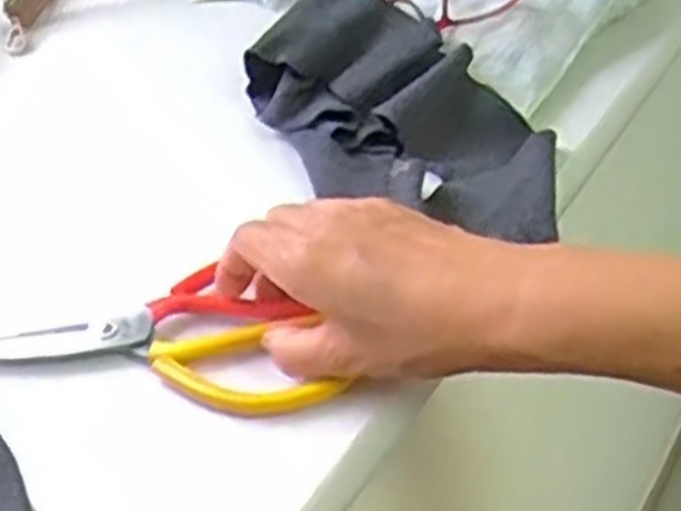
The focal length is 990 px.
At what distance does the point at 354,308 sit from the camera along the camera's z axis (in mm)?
397

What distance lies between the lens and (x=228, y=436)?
431 mm

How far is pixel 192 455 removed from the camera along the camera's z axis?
1.415ft

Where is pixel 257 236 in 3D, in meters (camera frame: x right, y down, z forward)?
(-0.036, -0.008, 0.431)

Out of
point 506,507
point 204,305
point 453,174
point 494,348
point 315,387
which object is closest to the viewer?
point 494,348

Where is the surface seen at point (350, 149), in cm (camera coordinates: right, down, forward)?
(0.6, -6.1, 57.3)

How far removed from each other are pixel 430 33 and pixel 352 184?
11.5cm

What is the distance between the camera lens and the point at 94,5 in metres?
0.775

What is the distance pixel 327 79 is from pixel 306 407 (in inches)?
10.17

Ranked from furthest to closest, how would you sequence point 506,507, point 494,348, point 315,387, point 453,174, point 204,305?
point 506,507 > point 453,174 > point 204,305 > point 315,387 > point 494,348

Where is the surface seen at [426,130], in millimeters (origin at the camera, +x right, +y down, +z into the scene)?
(48, -71, 561)

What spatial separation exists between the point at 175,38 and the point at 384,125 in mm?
239

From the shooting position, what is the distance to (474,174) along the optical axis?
0.555 m

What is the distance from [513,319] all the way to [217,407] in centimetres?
14.2

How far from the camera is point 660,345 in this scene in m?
0.365

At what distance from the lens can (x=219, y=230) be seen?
572mm

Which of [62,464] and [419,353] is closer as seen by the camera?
[419,353]

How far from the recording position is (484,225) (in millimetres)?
535

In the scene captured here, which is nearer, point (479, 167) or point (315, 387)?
point (315, 387)

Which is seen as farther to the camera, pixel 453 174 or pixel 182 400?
pixel 453 174

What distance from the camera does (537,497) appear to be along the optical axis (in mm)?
1351

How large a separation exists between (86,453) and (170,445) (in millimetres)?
38
